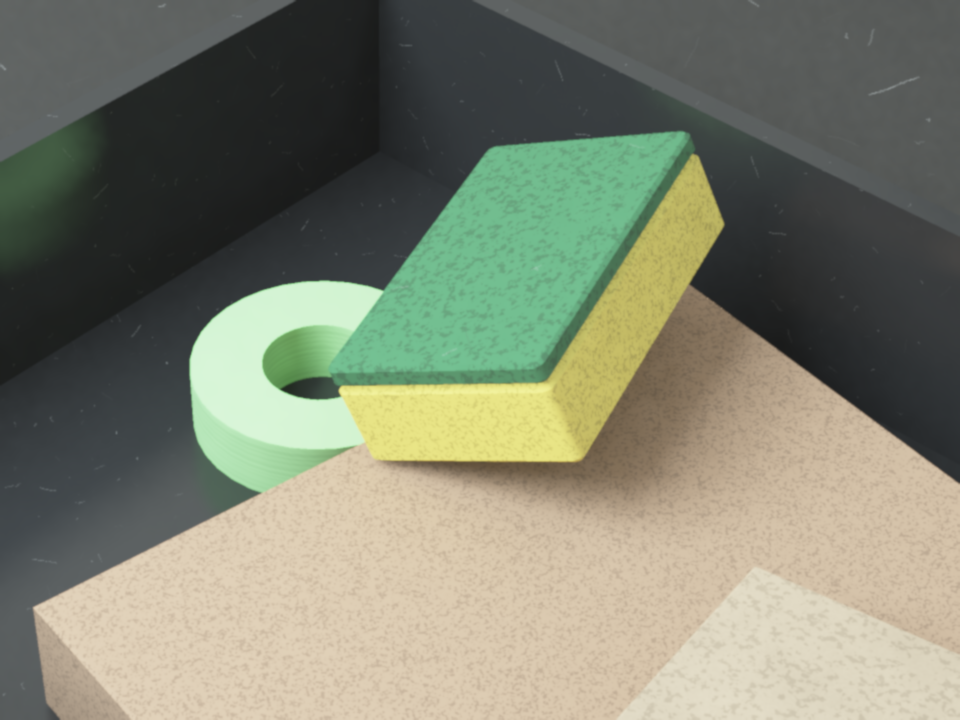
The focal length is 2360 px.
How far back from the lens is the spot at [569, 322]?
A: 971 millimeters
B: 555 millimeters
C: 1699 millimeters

B

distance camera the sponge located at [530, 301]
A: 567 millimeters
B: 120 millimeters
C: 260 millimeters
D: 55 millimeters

A

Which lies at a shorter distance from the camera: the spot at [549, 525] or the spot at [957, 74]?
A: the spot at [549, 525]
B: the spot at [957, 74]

A

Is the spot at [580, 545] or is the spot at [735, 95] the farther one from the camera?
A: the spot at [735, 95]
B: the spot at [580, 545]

A

